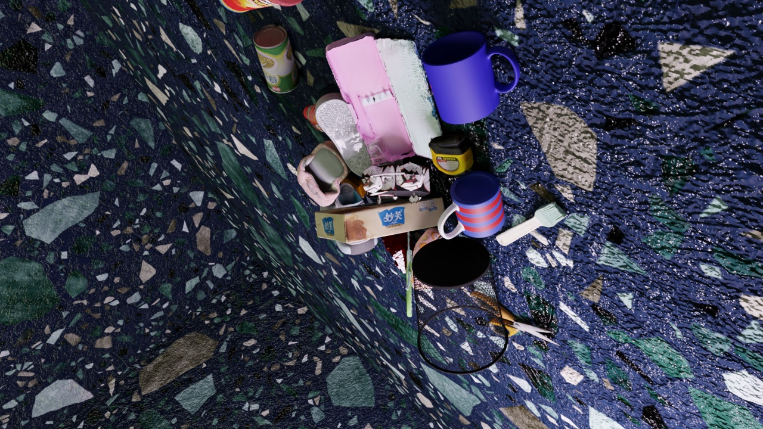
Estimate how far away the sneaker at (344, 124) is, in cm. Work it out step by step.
Edge pixels: (319, 92), (367, 168)
Physical span across the view ≈ 16.5 cm
Span in the image = sqrt((367 - 319)^2 + (168 - 92)^2) = 90 px
Focal length ≈ 550 px
Distance = focal length * physical span / span in the image = 550 * 16.5 / 90 = 100.8 cm
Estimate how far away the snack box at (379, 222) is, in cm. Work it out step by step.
Edge pixels: (316, 229), (441, 215)
Physical span across the view ≈ 24.1 cm
Span in the image = sqrt((441 - 316)^2 + (229 - 215)^2) = 126 px
Distance = focal length * physical span / span in the image = 550 * 24.1 / 126 = 105.2 cm
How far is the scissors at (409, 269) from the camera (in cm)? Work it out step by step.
Edge pixels: (409, 231), (409, 317)
Physical span across the view ≈ 16.4 cm
Span in the image = 317 - 231 = 86 px
Distance = focal length * physical span / span in the image = 550 * 16.4 / 86 = 104.9 cm
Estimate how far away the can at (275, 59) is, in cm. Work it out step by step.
Edge pixels: (266, 25), (288, 92)
Physical span across the view ≈ 13.9 cm
Span in the image = sqrt((288 - 266)^2 + (92 - 25)^2) = 71 px
Distance = focal length * physical span / span in the image = 550 * 13.9 / 71 = 107.7 cm
